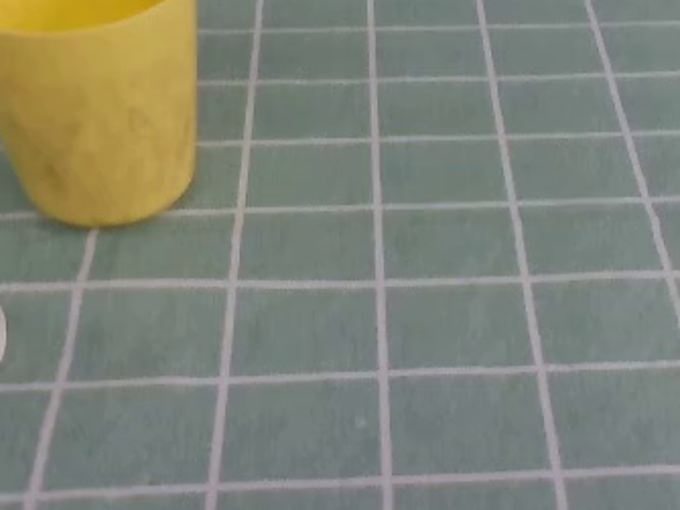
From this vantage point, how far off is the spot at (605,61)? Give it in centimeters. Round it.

47 cm

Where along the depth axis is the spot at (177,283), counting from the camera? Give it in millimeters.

392 mm

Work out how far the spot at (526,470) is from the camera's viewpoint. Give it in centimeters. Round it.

34 cm

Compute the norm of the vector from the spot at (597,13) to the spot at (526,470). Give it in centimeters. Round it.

23 cm

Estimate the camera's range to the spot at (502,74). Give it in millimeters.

468 mm

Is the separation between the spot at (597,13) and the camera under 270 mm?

No

